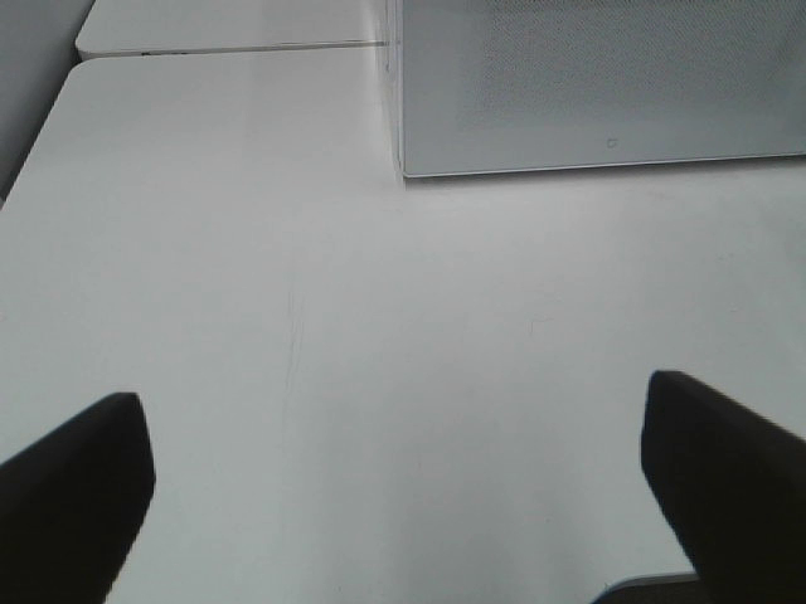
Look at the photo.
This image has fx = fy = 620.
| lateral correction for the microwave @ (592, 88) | Right |
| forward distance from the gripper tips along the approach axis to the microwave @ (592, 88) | 0.38 m |
